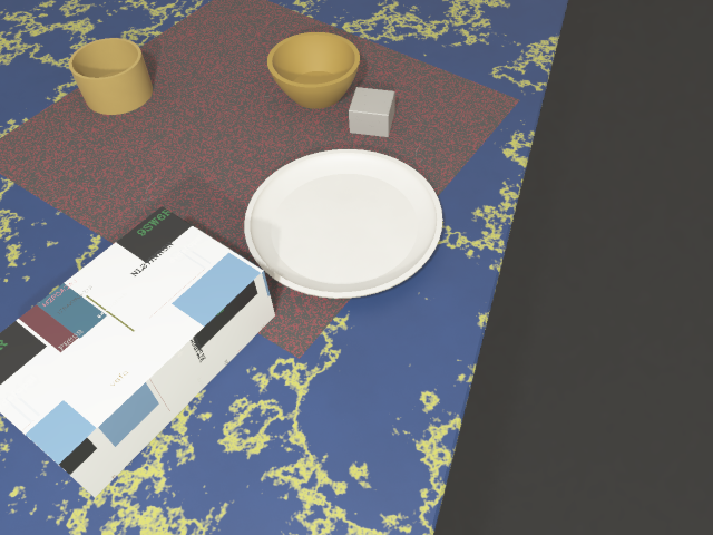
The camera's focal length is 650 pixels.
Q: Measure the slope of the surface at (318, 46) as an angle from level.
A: About 69 degrees
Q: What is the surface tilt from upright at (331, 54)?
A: About 25 degrees
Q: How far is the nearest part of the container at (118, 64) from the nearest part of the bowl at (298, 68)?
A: About 12.1 centimetres
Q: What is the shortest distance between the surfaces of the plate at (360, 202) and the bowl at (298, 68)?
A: About 6.3 centimetres
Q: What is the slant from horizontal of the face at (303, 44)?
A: About 73 degrees
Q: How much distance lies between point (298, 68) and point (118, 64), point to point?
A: About 18.3 centimetres
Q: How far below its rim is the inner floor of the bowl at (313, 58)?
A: About 3.3 centimetres
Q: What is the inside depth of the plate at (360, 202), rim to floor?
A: About 1.1 centimetres
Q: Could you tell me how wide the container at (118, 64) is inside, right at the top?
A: About 6.1 centimetres
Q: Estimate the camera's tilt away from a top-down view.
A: About 38 degrees
